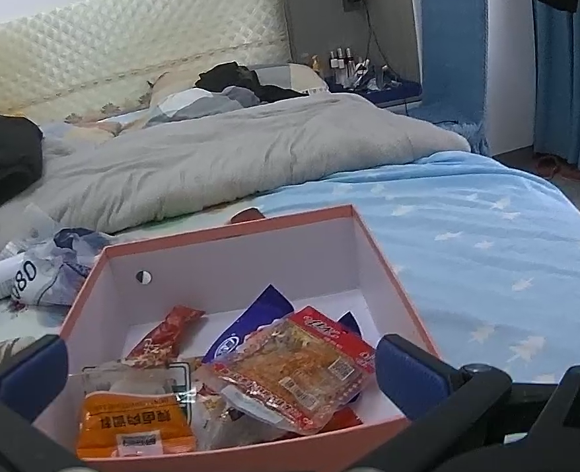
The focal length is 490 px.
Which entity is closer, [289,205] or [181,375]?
[181,375]

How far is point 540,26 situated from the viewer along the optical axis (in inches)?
79.45

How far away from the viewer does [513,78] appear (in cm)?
213.3

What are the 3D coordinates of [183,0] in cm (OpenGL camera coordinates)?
(-43.4, 101.0, -190.4)

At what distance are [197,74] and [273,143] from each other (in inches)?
43.56

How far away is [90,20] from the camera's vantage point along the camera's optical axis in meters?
1.809

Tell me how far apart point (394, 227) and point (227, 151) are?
1.349 feet

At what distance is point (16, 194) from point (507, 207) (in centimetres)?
91.5

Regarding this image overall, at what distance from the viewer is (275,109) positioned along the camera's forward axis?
129.8cm

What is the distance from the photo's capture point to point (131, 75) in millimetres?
1938

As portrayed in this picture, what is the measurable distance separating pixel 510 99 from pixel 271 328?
2.171m

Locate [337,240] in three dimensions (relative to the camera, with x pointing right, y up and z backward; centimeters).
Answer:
(5.8, -0.5, -59.0)

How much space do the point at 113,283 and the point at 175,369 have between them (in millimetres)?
206

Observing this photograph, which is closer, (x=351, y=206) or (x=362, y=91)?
(x=351, y=206)

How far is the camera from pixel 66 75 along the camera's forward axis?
1848 millimetres

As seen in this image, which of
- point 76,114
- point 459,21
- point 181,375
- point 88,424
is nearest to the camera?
point 88,424

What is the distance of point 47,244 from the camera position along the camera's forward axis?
640 millimetres

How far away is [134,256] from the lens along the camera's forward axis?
1.882 ft

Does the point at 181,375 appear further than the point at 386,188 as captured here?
No

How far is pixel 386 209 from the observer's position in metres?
0.815

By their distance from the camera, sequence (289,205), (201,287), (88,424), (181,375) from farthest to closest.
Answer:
(289,205)
(201,287)
(181,375)
(88,424)

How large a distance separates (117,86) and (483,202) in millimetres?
1658

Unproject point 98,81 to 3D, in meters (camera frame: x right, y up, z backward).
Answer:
(-0.802, 0.660, -1.902)
